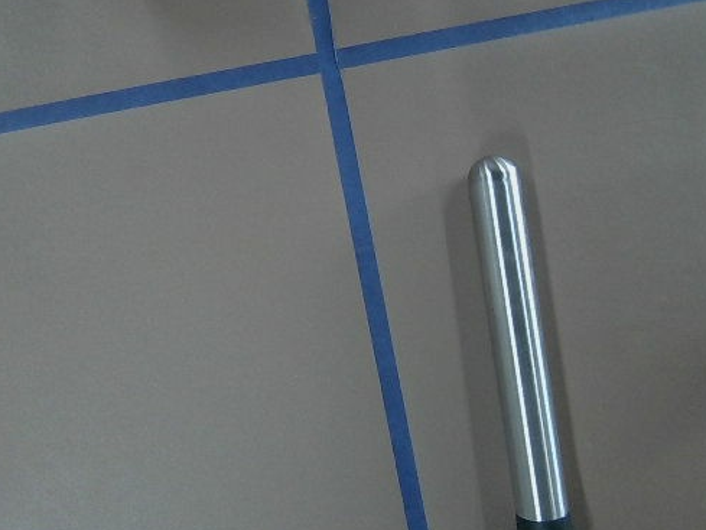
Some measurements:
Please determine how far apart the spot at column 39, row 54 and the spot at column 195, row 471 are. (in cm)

That's roughly 21.7 cm.

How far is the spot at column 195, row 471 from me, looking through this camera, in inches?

That's 13.3 in.

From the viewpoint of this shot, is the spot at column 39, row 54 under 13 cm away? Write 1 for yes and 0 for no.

0

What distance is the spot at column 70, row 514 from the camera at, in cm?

The spot at column 70, row 514 sits about 33.5 cm away.

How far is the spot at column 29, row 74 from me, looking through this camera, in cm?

Close to 31.4 cm.

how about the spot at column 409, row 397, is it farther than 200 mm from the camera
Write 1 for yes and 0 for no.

1

